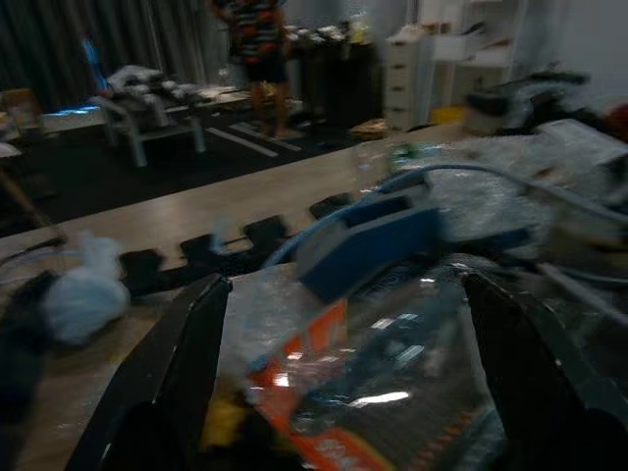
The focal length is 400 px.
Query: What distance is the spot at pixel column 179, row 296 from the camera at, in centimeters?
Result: Its depth is about 9.1 centimeters.
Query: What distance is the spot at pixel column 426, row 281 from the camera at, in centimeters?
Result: Its depth is about 22.7 centimeters.
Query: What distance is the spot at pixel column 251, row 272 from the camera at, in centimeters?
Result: Its depth is about 30.5 centimeters.
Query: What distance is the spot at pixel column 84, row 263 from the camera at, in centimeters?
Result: Its depth is about 33.2 centimeters.
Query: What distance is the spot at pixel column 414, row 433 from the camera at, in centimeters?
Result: Its depth is about 14.6 centimeters.
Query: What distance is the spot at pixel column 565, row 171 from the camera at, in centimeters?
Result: Its depth is about 34.8 centimeters.
